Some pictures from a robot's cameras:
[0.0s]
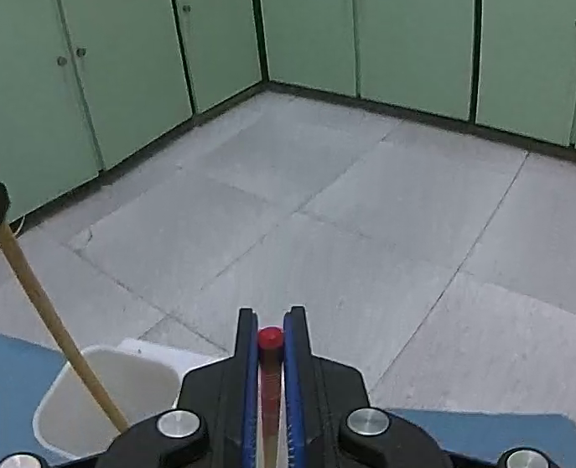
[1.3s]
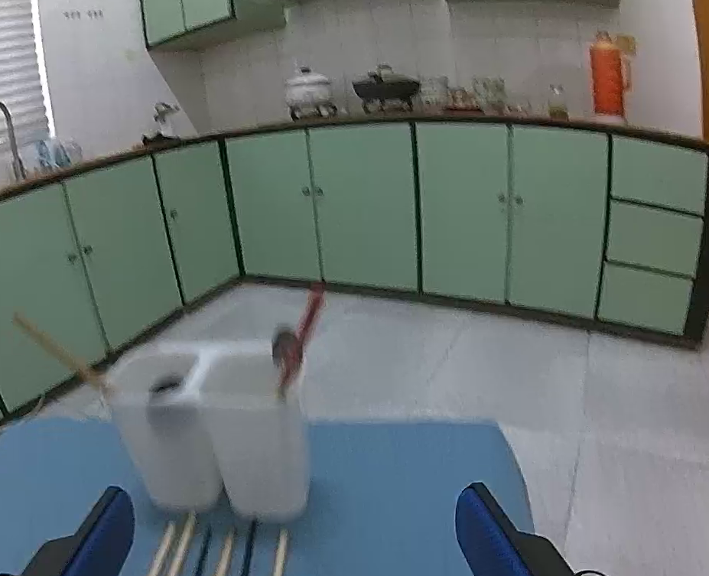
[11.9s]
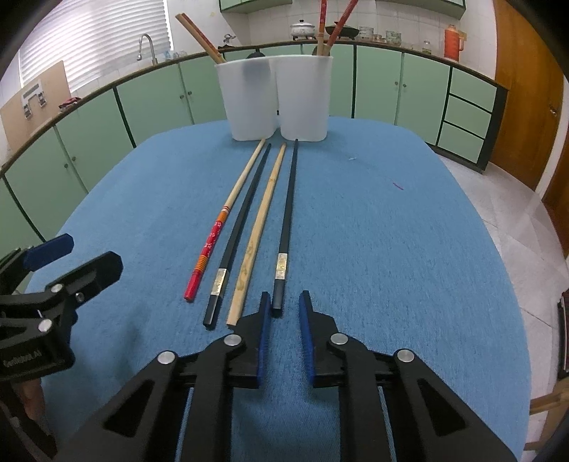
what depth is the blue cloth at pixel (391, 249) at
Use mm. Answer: about 150 mm
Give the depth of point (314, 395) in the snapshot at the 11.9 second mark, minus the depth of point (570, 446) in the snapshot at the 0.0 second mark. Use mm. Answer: -229 mm
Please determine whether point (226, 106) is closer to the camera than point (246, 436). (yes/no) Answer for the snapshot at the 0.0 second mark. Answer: no
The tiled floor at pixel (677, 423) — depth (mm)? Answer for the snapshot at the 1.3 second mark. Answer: about 1133 mm
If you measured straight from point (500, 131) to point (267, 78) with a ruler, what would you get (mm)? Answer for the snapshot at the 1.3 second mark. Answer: about 1508 mm
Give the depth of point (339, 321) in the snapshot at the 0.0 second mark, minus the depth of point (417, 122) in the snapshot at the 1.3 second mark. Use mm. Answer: -588 mm
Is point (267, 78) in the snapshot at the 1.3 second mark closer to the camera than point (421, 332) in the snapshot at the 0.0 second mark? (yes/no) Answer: no
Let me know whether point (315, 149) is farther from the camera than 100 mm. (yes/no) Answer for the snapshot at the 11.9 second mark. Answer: yes
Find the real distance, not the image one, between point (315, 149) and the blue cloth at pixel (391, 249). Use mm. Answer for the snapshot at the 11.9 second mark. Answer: about 170 mm
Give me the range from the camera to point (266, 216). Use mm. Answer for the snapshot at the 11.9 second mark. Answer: about 180 mm
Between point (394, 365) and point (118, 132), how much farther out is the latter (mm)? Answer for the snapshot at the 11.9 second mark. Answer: about 873 mm
